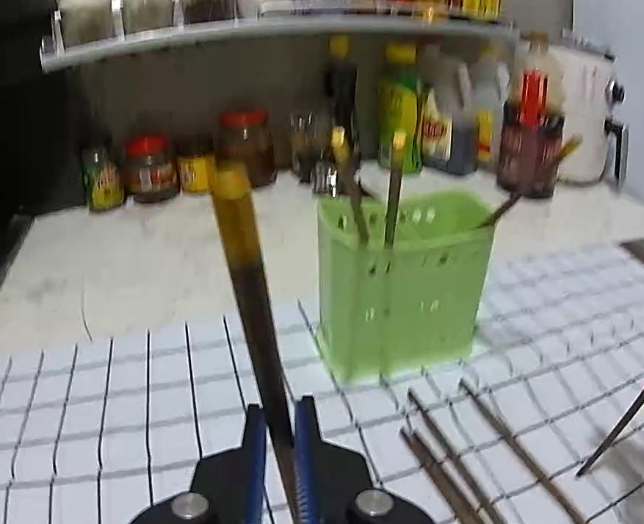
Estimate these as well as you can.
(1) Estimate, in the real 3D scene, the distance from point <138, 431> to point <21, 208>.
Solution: 62.0 centimetres
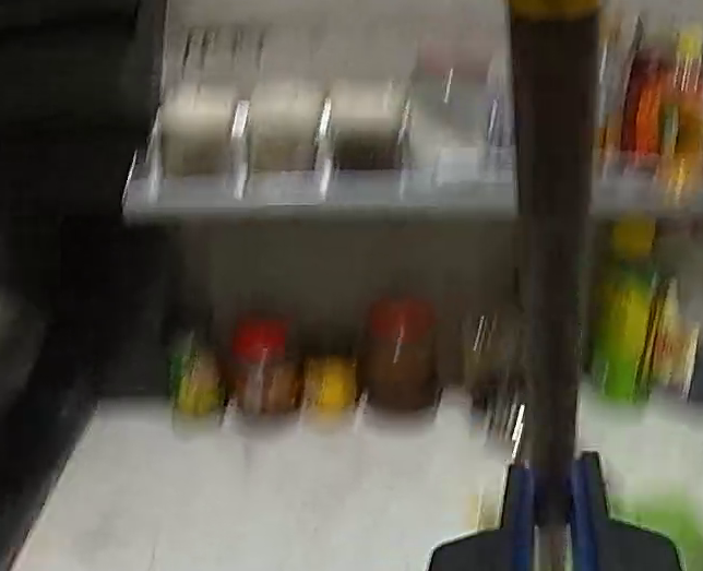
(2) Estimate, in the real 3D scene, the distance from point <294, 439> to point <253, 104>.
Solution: 37.7 centimetres
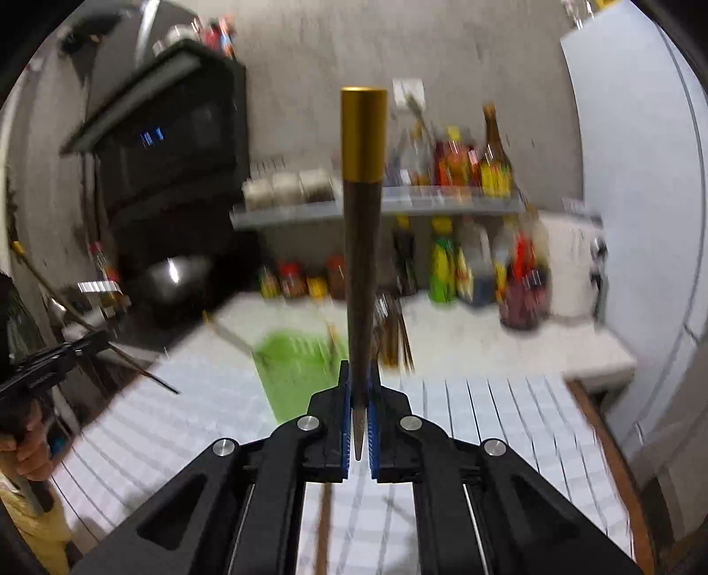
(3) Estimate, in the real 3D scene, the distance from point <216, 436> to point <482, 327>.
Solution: 61.2 centimetres
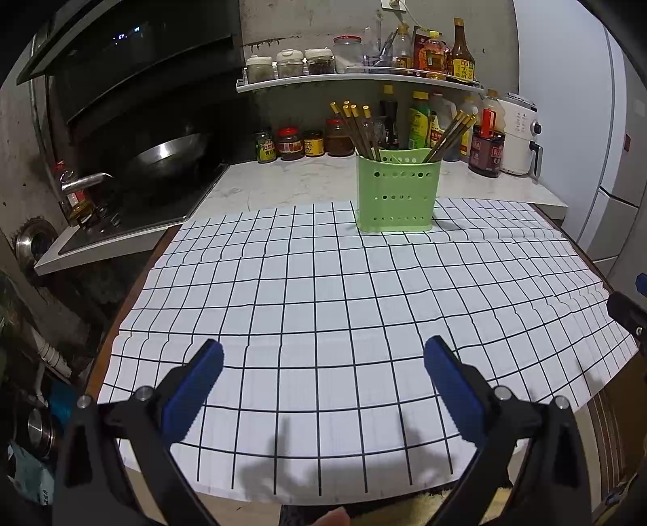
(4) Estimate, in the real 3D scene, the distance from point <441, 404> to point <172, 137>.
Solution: 107.3 centimetres
